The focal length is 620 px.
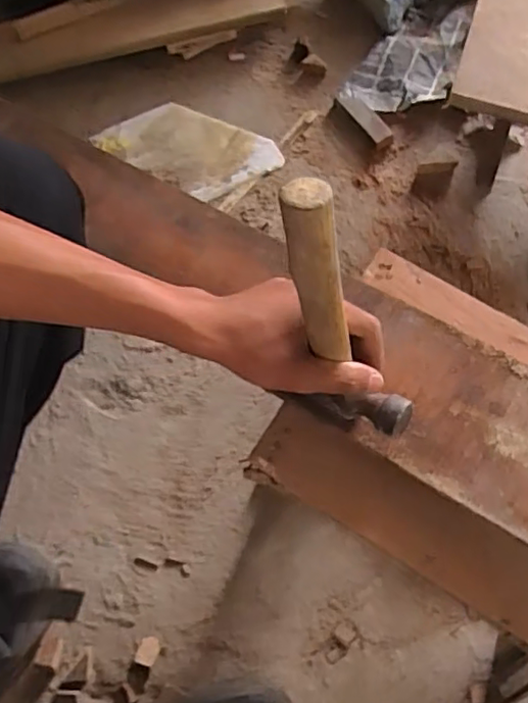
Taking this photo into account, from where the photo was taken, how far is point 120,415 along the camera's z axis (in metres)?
0.76

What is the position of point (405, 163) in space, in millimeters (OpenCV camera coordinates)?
(201, -266, 843)

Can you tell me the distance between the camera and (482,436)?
466mm

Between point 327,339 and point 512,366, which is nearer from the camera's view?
point 327,339

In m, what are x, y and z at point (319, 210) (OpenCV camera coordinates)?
(0.028, -0.071, 0.307)

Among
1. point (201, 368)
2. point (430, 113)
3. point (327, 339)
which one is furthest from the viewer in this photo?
point (430, 113)

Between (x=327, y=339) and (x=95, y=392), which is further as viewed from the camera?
(x=95, y=392)

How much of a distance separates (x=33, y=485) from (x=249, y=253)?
38.1 centimetres

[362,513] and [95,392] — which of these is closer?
[362,513]

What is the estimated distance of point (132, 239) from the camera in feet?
1.93

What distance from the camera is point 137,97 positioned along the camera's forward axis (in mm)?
888

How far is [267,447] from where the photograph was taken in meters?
0.51

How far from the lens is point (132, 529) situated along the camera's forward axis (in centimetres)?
71.6

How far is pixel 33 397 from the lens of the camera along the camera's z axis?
20.82 inches

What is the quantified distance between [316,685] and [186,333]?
1.433 ft

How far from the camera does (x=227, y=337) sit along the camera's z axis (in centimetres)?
41.2

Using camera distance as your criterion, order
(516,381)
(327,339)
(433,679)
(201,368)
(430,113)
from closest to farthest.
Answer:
1. (327,339)
2. (516,381)
3. (433,679)
4. (201,368)
5. (430,113)

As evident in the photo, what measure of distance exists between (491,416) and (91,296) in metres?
0.30

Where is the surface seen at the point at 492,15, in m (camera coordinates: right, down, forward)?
(0.253, -0.372, 0.640)

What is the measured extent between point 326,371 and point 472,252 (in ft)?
1.50

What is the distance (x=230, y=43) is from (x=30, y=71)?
28.0cm

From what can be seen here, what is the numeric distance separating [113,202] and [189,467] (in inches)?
12.22

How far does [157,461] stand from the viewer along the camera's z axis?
73.8 centimetres
